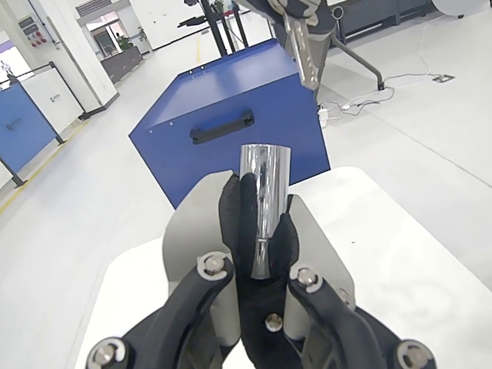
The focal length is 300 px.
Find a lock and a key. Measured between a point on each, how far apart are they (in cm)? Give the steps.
Lock: pixel (264, 209), depth ≈ 11.3 cm
Key: pixel (301, 50), depth ≈ 12.1 cm
Gap in the image plane ≈ 6.7 cm
Depth gap = 12.1 − 11.3 = 0.8 cm
Total distance = √(gap in the image plane² + depth gap²) = √(6.7² + 0.8²) = 6.7 cm
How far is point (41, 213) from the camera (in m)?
2.71
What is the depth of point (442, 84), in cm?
221.2
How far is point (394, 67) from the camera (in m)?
2.79
